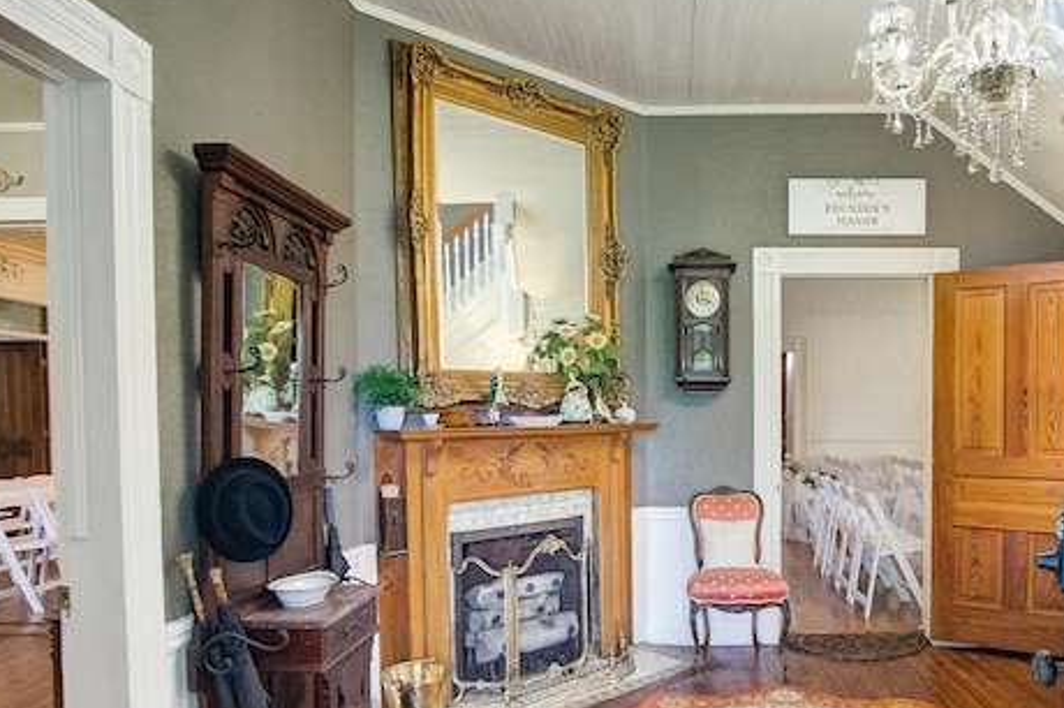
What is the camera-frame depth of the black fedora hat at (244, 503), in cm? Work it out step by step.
Opposite edges: (244, 456), (244, 563)
True size parallel to the image plane ≈ 30.4 cm
Size in the image = 563 - 456 = 107 px
Focal length ≈ 700 px
Depth = focal length · true size / size in the image = 700 · 30.4 / 107 = 198.9 cm
